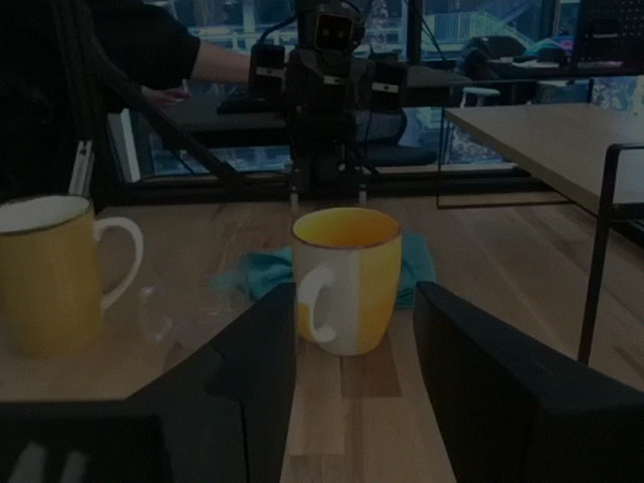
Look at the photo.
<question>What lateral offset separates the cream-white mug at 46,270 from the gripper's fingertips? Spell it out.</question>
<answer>left: two hundred twenty-seven millimetres</answer>
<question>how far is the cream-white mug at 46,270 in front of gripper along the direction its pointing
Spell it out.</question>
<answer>two hundred forty-two millimetres</answer>
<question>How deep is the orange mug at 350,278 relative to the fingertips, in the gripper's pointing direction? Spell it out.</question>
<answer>two hundred eleven millimetres</answer>
